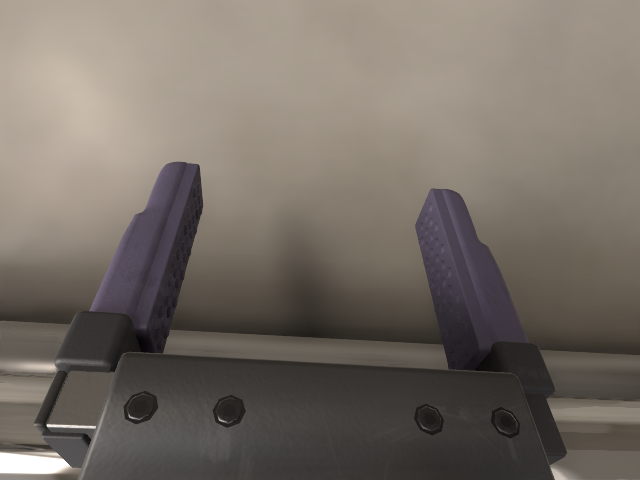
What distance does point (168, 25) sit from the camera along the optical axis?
0.190 m

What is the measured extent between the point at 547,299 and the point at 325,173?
132 millimetres

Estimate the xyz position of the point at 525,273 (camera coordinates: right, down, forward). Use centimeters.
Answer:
(10.5, 1.7, 21.2)

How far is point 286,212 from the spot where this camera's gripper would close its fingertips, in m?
0.070

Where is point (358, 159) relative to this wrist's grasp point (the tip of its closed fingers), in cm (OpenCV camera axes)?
(2.0, -2.5, 7.1)

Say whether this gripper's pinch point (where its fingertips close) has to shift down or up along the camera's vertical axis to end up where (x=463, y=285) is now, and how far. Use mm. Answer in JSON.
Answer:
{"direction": "down", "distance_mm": 25}

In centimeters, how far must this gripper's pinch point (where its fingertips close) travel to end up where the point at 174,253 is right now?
4.8

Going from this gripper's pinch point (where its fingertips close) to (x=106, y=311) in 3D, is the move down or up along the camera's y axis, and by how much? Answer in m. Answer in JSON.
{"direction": "down", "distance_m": 0.028}

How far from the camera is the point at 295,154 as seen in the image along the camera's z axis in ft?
0.649

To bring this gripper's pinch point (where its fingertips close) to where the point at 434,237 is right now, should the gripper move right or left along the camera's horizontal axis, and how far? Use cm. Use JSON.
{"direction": "right", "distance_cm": 3.5}

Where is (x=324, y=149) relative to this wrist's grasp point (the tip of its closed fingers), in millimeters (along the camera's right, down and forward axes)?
(4, -30, 69)

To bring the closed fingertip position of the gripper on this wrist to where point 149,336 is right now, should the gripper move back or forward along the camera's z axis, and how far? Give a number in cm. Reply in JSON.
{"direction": "back", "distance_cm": 4.5}

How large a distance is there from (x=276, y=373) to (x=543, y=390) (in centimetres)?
5.5

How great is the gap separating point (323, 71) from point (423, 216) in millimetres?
105

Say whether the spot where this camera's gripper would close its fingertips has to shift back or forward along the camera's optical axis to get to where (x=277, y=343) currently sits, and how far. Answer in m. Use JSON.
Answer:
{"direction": "forward", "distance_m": 0.020}

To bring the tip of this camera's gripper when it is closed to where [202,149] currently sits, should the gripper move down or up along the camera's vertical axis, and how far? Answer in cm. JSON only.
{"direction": "up", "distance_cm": 2.9}

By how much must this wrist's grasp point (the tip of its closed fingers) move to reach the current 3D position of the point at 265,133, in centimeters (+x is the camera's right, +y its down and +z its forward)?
(-2.4, -3.7, 6.6)

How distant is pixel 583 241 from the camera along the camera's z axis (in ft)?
0.706

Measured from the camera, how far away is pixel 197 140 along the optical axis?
0.632ft

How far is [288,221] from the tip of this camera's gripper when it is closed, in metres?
0.070
